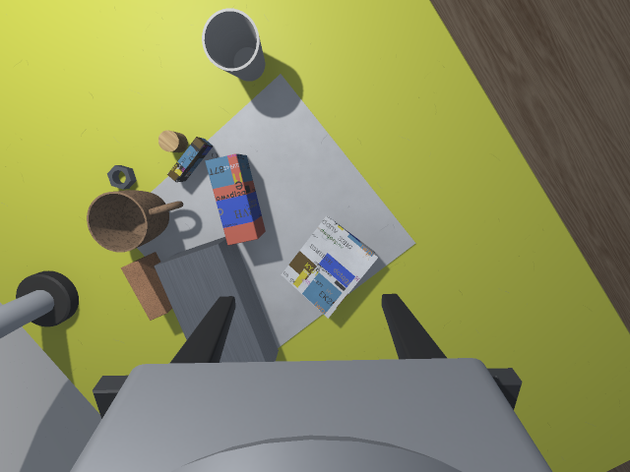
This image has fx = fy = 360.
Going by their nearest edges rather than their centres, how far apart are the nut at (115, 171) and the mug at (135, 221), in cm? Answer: 1.0
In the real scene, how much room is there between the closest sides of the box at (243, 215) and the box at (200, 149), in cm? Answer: 2.1
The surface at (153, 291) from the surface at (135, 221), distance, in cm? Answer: 11.7
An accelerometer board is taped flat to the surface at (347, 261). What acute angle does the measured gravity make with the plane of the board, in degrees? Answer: 69
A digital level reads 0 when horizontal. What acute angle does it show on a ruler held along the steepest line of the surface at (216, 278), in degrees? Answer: 0
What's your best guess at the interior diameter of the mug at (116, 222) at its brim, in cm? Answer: 7.8
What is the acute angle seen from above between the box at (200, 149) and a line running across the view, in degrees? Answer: 49
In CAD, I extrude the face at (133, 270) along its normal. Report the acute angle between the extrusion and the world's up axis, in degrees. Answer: 0
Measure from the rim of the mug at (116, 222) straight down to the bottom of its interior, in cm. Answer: 7.5
